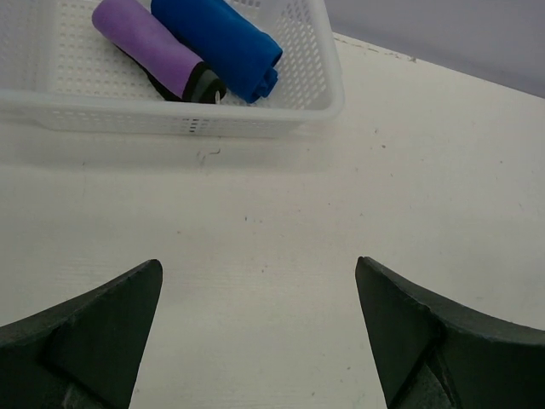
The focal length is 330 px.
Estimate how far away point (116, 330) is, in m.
0.10
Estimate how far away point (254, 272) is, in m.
0.37
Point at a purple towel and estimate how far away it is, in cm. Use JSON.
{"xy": [179, 72], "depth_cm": 36.2}
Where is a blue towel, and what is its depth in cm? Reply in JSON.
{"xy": [239, 51], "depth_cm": 38.6}
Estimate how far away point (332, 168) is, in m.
0.45
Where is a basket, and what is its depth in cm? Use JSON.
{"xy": [66, 80], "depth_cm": 36.8}
